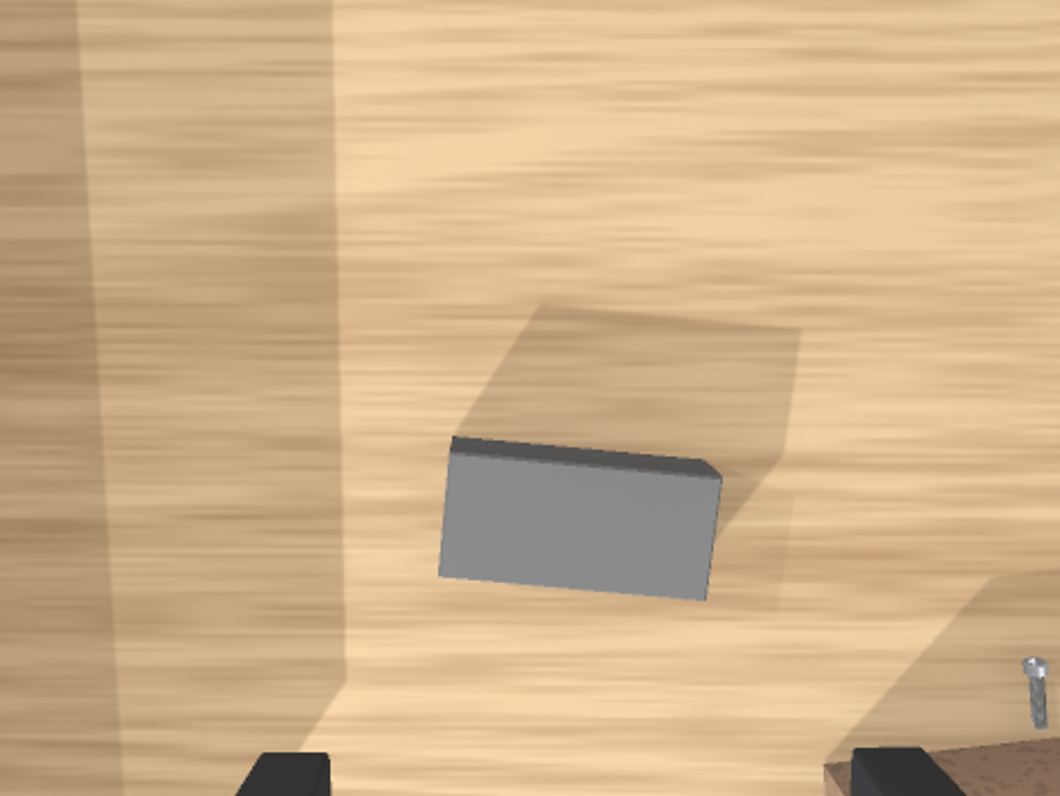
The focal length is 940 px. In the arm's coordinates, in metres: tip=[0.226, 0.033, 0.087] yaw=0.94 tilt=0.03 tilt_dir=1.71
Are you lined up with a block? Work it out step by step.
Block: pixel (579, 519)
Going straight down, the gripper lands at: (545, 551)
Gap right in the image: about 0.008 m
Gap up in the image: about 0.008 m
Image right, in the arm's axes = (cos(yaw), sin(yaw)) = (cos(0.94), sin(0.94)) = (0.590, 0.808)
Image up, in the arm's axes = (-sin(yaw), cos(yaw)) = (-0.808, 0.590)
Move = gap right * image right + gap up * image up = 0.008 * (0.590, 0.808) + 0.008 * (-0.808, 0.590) = (-0.002, 0.011) m
Goal = tip + move = (0.226, 0.033) + (-0.002, 0.011) = (0.224, 0.044) m
Distance to move = sqrt((-0.002)^2 + 0.011^2) = 0.011 m
Lined up (within 0.02 m)? 0.011 < 0.02, so yes
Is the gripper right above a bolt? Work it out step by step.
Bolt: pixel (1038, 689)
Going straight down, the gripper lands at: (545, 551)
Gap right in the image: about 0.136 m
Gap up in the image: about -0.048 m
Image right, in the arm's axes = (cos(yaw), sin(yaw)) = (cos(0.94), sin(0.94)) = (0.590, 0.808)
Image up, in the arm's axes = (-sin(yaw), cos(yaw)) = (-0.808, 0.590)
Move = gap right * image right + gap up * image up = 0.136 * (0.590, 0.808) + (-0.048) * (-0.808, 0.590) = (0.119, 0.082) m
Goal = tip + move = (0.226, 0.033) + (0.119, 0.082) = (0.345, 0.115) m
Distance to move = sqrt(0.119^2 + 0.082^2) = 0.145 m
Lined up (within 0.02 m)? 0.145 >= 0.02, so no
